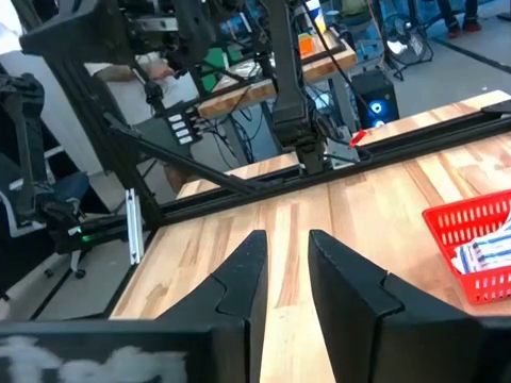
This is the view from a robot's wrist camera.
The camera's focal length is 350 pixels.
Input: To turn away from the red basket at x=463, y=219, should the wrist camera pan left or right?
Output: Left
Input: Does dragging the red basket at x=463, y=219 leftward take it away from the middle of the image?
Output: No
